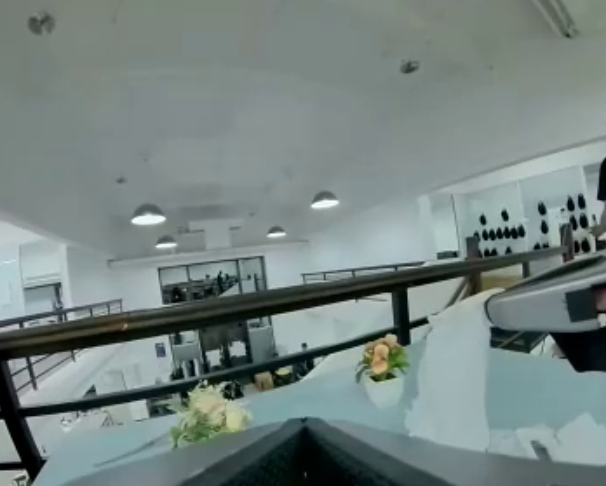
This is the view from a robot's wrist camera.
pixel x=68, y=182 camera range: 11.6 ft
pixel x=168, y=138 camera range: 12.0 ft
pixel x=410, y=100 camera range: 12.4 ft
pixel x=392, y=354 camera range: 1.6 ft
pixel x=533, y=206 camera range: 12.6 ft
